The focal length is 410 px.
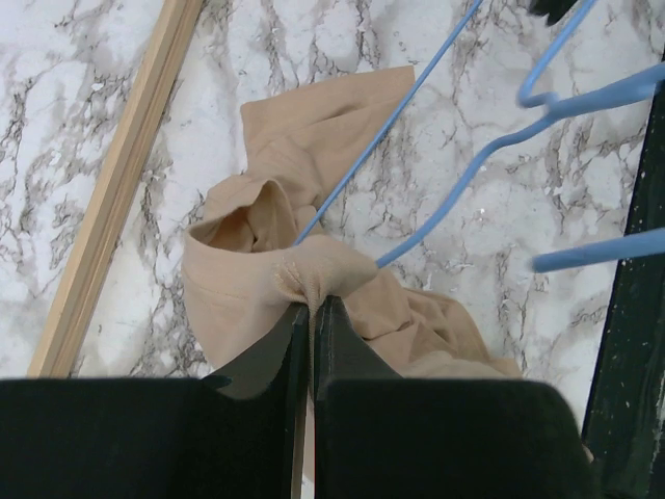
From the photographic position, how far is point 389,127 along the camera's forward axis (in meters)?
0.413

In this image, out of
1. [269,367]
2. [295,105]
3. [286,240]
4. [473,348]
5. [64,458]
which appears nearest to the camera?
[64,458]

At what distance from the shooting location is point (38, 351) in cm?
35.0

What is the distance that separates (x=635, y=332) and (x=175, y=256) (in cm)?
45.7

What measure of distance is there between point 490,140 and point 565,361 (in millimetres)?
229

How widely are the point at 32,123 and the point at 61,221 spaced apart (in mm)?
111

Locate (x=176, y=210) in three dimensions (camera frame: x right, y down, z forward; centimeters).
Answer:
(-16.0, -4.4, 40.7)

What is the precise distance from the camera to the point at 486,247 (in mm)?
401

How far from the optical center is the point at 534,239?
1.318ft

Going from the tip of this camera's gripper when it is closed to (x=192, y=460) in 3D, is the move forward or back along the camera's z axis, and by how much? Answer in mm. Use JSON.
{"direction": "back", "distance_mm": 117}

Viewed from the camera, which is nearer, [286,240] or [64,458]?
[64,458]

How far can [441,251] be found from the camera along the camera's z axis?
401 millimetres

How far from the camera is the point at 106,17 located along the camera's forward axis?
42.9cm

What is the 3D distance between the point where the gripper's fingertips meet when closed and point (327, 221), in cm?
26.1

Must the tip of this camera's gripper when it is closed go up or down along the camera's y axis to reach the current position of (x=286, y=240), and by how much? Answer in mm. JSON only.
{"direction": "up", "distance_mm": 31}

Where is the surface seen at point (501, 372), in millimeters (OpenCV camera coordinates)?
(146, 104, 359)

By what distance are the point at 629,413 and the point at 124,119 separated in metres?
0.548

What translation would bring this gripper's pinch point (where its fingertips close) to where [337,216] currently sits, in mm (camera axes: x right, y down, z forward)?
(8, -56, 256)

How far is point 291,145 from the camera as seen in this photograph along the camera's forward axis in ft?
1.286

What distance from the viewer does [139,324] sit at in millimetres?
395

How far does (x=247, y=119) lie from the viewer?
1.354 ft

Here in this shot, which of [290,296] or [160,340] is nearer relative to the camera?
[290,296]

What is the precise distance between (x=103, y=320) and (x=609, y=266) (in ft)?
1.641

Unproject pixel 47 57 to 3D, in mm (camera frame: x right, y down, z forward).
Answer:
(-305, -208, 425)

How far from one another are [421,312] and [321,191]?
14.8 centimetres

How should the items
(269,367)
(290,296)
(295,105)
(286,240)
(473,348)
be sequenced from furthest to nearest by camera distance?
(295,105) > (473,348) > (286,240) > (290,296) > (269,367)

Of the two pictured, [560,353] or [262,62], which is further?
[262,62]
